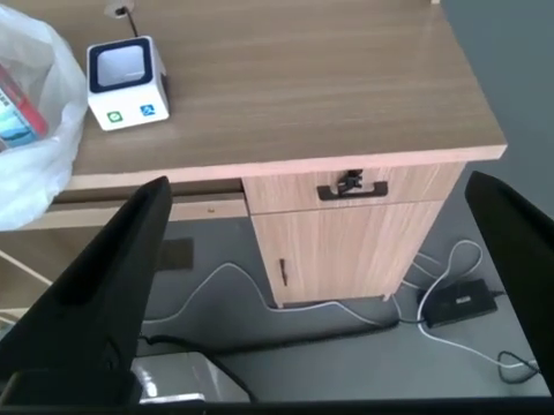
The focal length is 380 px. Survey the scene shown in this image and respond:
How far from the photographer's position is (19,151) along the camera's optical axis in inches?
18.01

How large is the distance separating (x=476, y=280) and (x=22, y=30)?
4.025ft

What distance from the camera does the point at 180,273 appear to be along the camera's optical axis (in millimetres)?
1167

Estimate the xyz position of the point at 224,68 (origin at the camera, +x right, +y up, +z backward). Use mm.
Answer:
(-88, 236, -637)

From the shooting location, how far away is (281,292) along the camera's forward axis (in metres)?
0.925

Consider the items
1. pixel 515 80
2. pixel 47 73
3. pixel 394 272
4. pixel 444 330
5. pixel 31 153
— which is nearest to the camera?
pixel 31 153

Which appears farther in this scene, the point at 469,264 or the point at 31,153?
the point at 469,264

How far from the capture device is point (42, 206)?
0.484 m

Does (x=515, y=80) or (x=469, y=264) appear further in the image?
(x=515, y=80)

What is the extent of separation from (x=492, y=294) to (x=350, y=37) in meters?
0.871

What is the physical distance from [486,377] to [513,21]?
5.604 feet

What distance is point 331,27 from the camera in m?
0.686

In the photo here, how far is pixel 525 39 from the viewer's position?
172.6 centimetres

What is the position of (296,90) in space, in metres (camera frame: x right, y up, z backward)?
(0.031, 0.188, -0.600)

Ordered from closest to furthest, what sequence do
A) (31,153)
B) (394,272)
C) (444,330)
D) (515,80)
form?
(31,153), (394,272), (444,330), (515,80)

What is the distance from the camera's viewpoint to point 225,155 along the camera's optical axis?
0.534 m

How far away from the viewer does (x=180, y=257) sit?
1.196 meters

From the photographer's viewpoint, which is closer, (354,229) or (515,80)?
(354,229)

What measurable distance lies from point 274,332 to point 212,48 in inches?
29.41

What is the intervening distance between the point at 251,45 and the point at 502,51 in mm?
1579

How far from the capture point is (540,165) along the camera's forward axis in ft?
4.477

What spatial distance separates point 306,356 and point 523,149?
1.150 metres

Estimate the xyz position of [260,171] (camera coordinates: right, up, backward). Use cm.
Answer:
(-2.3, 5.1, -53.0)
